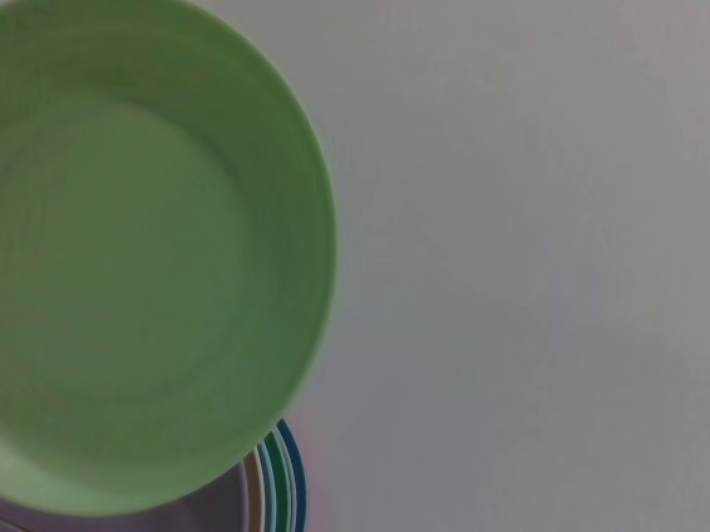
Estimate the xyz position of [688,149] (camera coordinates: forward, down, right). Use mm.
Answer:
(554, -85, 244)

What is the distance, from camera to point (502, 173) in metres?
0.578

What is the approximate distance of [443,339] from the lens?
1.826ft

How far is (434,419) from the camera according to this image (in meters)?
0.545

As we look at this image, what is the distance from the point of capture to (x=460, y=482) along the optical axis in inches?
20.90

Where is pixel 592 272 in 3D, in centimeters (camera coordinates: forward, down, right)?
(54.7, 0.5, 17.3)

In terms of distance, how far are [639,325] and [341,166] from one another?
0.254 metres

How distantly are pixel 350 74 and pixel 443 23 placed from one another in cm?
8.5

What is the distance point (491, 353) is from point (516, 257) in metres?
0.074

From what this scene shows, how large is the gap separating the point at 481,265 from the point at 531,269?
0.121ft

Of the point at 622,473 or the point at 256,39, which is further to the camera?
the point at 256,39

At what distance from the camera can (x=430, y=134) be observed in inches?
23.51

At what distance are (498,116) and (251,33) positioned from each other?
220mm

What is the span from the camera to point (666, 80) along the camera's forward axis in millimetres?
569

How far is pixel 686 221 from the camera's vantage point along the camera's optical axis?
0.542 metres

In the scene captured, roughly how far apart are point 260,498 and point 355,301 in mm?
157

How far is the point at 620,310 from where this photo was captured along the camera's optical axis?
1.761 feet

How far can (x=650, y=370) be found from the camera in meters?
0.523

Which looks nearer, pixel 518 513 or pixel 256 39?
pixel 518 513

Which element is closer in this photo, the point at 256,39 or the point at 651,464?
the point at 651,464

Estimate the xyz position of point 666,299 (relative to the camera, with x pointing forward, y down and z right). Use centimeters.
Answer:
(53.2, 2.4, 22.0)
